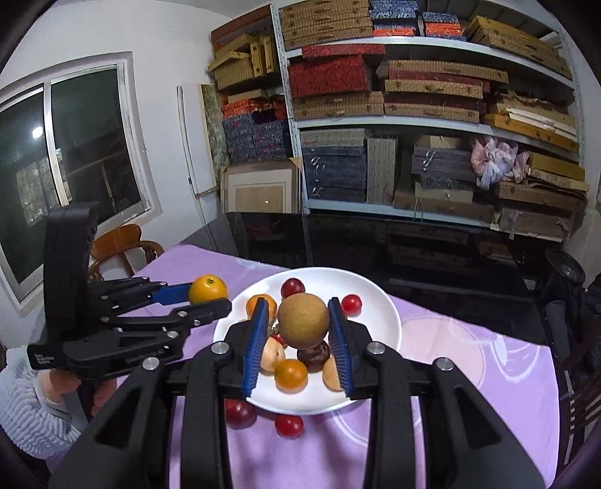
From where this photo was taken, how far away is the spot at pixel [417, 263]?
0.436 metres

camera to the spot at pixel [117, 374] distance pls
0.094 metres

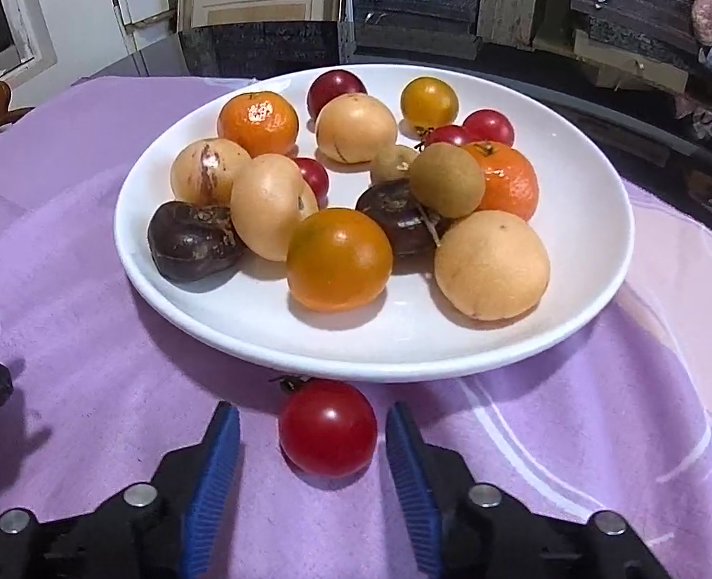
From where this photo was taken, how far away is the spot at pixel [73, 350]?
0.166 metres

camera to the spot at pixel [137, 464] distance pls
0.133 metres

